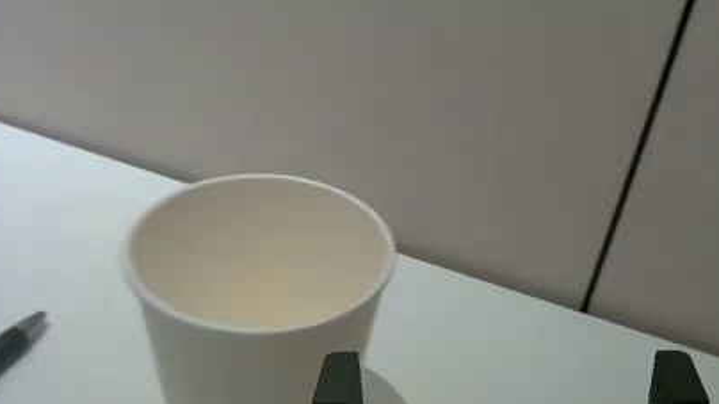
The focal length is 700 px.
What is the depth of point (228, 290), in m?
0.27
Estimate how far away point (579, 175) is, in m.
0.37
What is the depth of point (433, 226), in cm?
41.6
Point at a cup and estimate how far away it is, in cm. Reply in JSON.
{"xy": [258, 274], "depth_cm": 27.7}
